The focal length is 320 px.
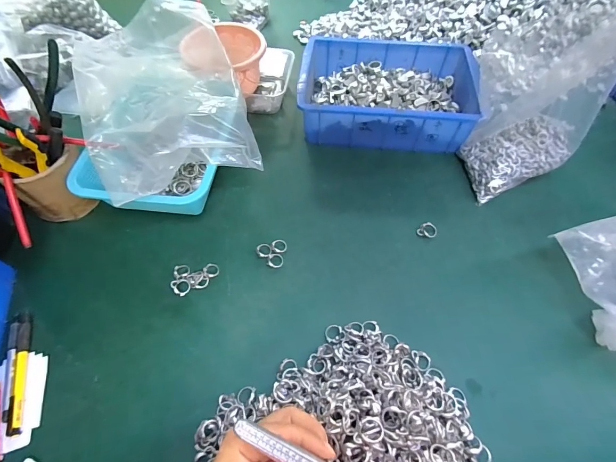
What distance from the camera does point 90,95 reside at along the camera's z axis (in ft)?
1.508

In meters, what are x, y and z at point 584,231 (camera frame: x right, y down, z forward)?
(0.314, 0.001, 0.363)

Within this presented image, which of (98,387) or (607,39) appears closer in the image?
(98,387)

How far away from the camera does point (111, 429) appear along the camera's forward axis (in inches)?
13.30

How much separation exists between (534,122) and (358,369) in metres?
0.485

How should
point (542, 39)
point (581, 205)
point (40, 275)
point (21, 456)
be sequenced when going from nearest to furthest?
1. point (21, 456)
2. point (40, 275)
3. point (581, 205)
4. point (542, 39)

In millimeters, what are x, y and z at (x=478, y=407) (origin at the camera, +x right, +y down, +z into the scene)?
(189, 195, 353)

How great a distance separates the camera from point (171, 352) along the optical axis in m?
0.382

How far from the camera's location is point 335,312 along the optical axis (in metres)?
0.411

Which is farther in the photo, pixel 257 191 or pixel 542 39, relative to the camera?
pixel 542 39

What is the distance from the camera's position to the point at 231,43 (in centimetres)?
62.2

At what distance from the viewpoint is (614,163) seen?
0.536 metres

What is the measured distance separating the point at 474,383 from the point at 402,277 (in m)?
0.147

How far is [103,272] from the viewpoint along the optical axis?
446 millimetres

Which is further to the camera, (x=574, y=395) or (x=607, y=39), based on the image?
(x=607, y=39)

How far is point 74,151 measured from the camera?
0.436 meters

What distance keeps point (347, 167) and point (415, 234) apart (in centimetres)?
16.4

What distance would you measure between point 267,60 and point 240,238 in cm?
43.0

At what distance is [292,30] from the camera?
743 millimetres

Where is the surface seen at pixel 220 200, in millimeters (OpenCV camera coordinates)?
(-139, -49, 506)

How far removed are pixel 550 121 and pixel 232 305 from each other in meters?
0.563

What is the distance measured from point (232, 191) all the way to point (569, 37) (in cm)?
74.7

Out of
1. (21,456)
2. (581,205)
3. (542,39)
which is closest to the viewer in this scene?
(21,456)
